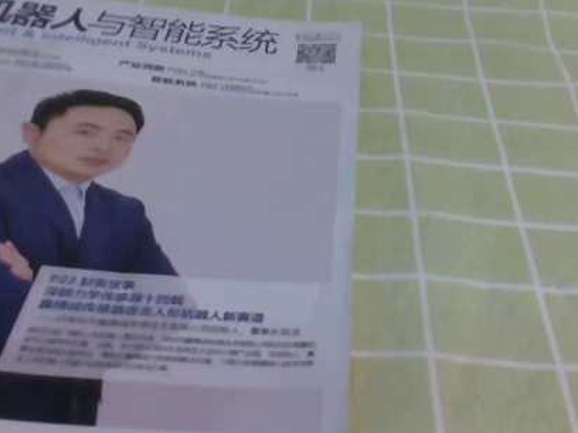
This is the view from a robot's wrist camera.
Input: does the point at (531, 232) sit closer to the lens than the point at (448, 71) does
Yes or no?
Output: Yes
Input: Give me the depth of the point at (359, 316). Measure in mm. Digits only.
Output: 321
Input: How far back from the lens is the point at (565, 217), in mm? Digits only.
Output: 376
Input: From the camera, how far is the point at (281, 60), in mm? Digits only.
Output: 446
